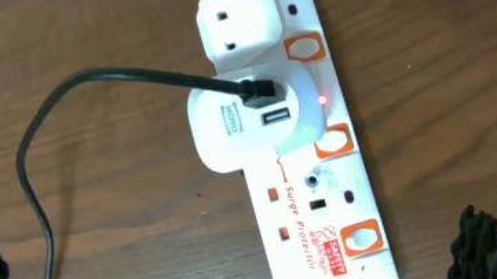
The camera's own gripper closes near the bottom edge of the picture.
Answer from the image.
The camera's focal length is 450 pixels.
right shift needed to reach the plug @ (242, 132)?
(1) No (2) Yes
(2)
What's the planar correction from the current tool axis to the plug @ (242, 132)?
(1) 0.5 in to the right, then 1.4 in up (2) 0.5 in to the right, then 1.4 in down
(2)
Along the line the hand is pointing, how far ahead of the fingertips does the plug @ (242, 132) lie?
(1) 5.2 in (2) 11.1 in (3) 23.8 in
(1)
